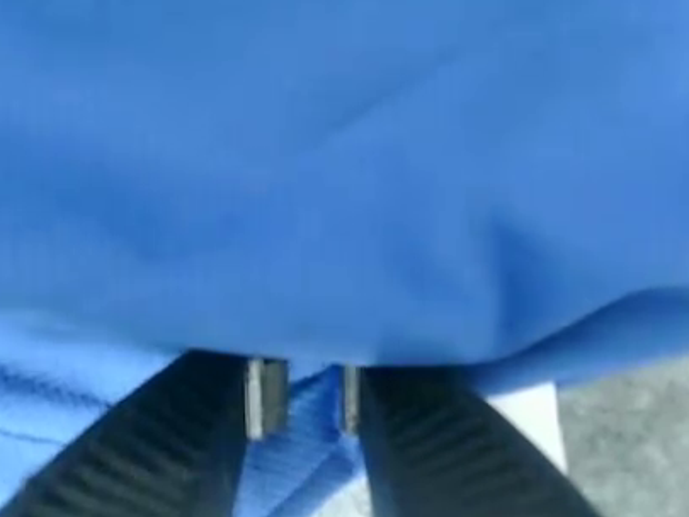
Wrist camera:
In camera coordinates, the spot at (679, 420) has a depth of 135 mm.
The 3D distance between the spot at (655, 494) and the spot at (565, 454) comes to 21 mm.
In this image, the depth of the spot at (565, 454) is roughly 138 mm.
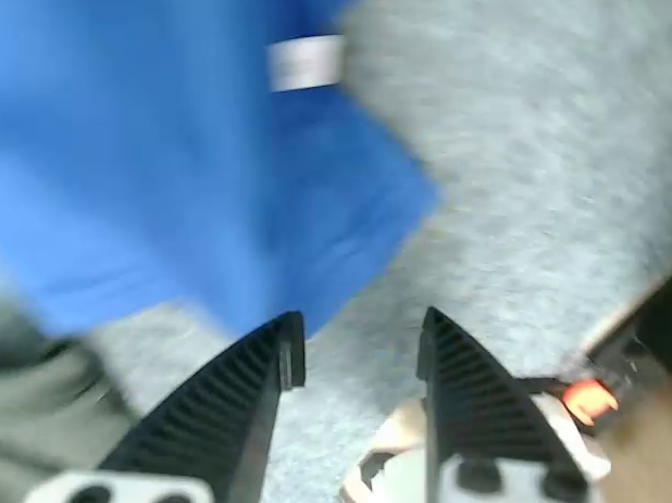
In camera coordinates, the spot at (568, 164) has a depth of 178 mm.
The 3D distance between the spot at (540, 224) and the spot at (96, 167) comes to 162 mm.
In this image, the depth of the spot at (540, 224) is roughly 188 mm.
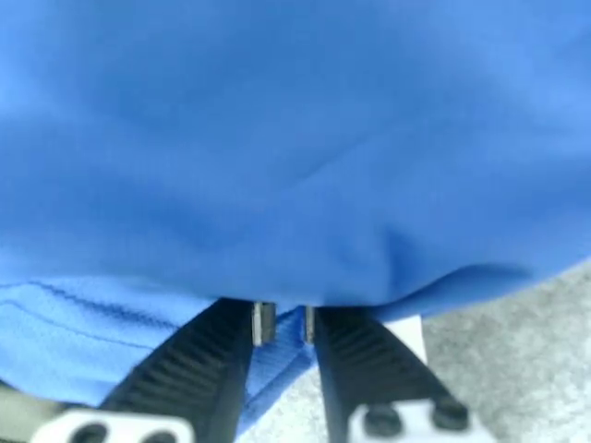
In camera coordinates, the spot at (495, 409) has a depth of 150 mm.
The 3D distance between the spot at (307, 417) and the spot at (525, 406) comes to 79 mm.
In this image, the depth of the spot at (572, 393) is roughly 149 mm.
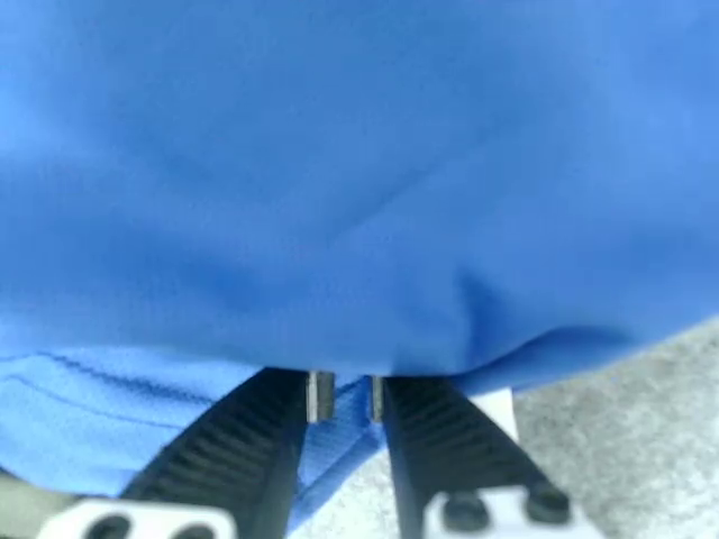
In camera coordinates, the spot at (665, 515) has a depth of 156 mm.
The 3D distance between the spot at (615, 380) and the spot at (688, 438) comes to 34 mm.
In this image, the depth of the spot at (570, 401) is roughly 130 mm.
